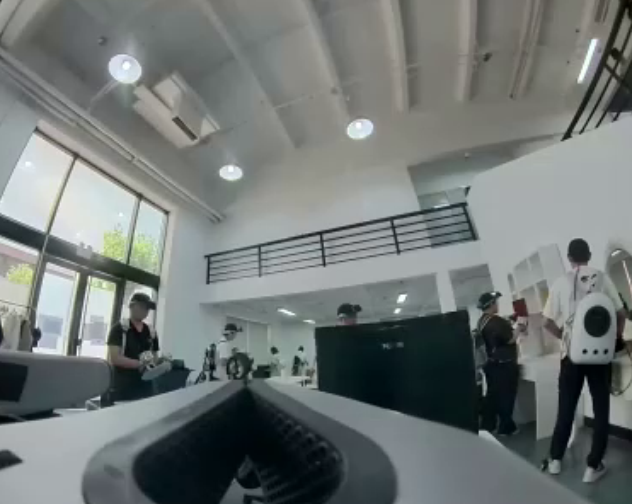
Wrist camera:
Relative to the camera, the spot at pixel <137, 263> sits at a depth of 456 cm.
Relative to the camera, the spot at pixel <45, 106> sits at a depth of 240 cm.
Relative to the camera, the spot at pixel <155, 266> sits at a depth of 505 cm.
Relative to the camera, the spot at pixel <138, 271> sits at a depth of 451 cm.
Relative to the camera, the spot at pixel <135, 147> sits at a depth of 422 cm.
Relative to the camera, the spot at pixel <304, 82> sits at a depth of 503 cm.
